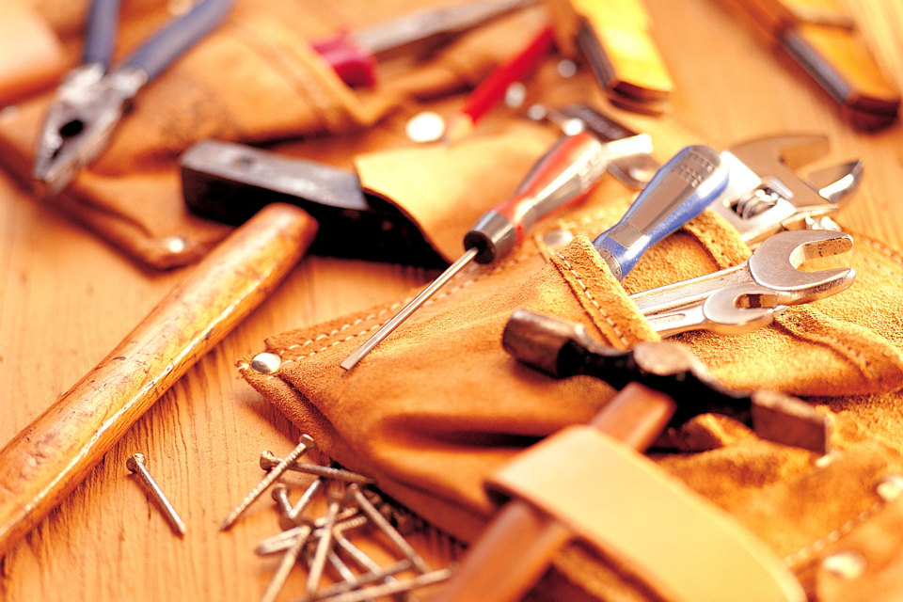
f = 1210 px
> How wide is the hammer head at (663, 377) where the fingers would close on it? Answer in mm. No need to be exact. Return JSON.
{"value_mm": 24}
> Can you estimate how long the hammer head at (663, 377) is? Answer in mm. No need to be exact. Return JSON.
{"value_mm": 105}
